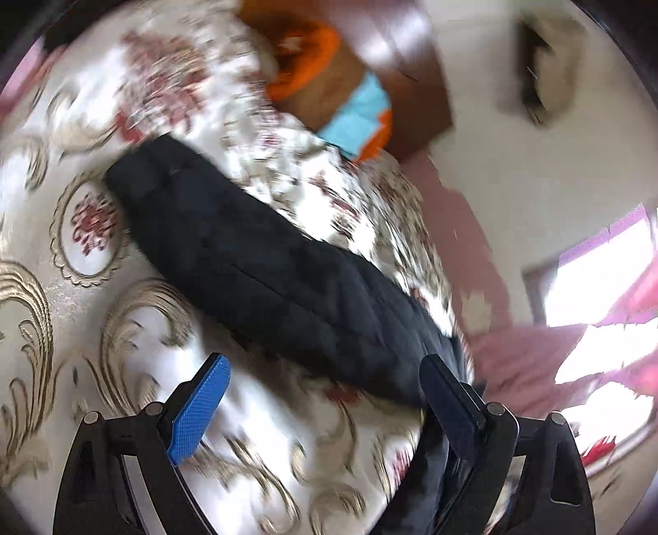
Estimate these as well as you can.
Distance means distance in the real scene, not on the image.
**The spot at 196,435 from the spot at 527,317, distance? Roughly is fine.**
147 centimeters

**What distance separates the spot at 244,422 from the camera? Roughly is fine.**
12 centimeters

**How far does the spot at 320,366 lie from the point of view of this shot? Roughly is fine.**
16 centimeters

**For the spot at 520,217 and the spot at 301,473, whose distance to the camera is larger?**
the spot at 520,217

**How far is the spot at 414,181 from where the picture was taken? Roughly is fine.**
130 centimeters

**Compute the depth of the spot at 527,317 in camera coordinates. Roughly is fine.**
102 centimeters

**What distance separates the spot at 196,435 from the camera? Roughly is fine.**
7 centimeters

